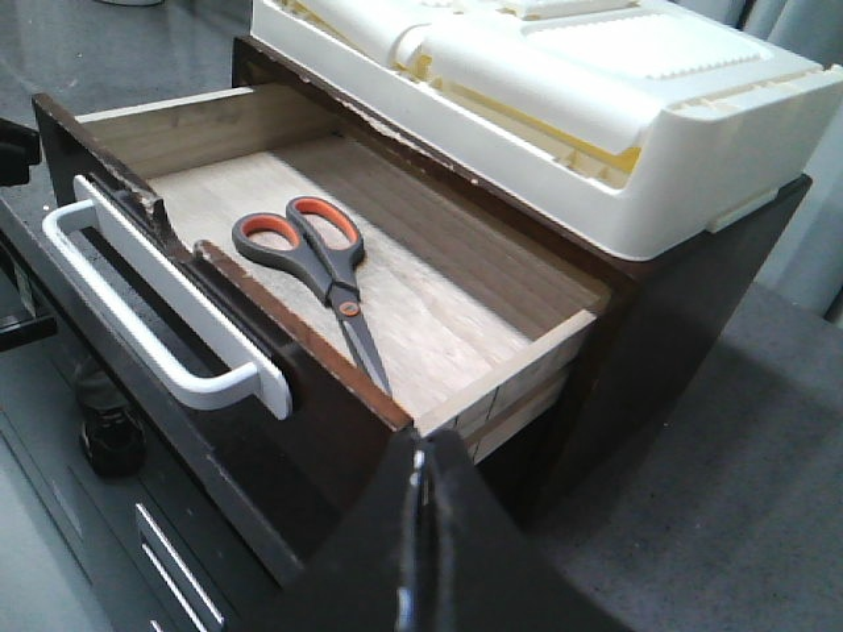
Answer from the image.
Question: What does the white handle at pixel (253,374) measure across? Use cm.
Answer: 3.7

